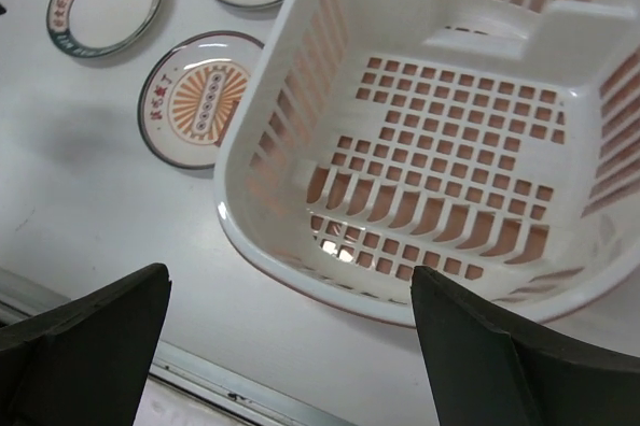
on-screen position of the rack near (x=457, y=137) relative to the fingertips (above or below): above
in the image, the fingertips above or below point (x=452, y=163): below
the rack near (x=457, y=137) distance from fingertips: 14.6 inches
